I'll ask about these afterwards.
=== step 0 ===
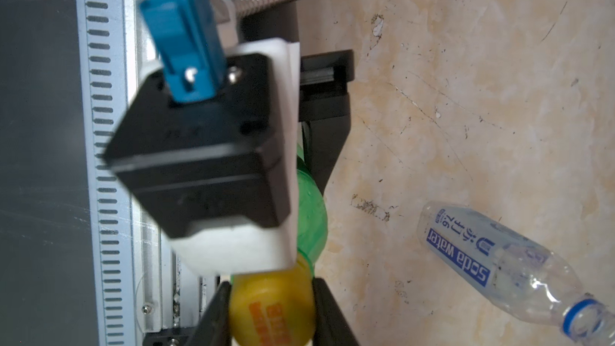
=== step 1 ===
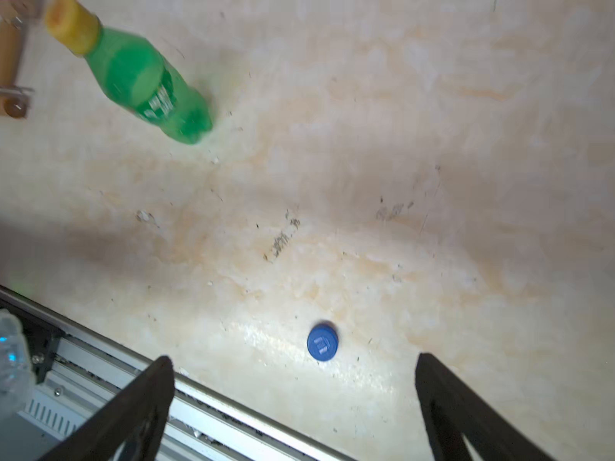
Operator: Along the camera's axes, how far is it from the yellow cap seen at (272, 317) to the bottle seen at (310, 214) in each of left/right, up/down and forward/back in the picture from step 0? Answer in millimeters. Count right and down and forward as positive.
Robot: 20, -18, 51
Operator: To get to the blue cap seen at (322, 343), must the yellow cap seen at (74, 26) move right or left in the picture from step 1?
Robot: right
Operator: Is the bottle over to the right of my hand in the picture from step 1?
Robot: no
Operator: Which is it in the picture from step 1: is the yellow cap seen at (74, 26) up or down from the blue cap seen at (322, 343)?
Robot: up
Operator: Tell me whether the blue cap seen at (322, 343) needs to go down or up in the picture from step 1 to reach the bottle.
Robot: up
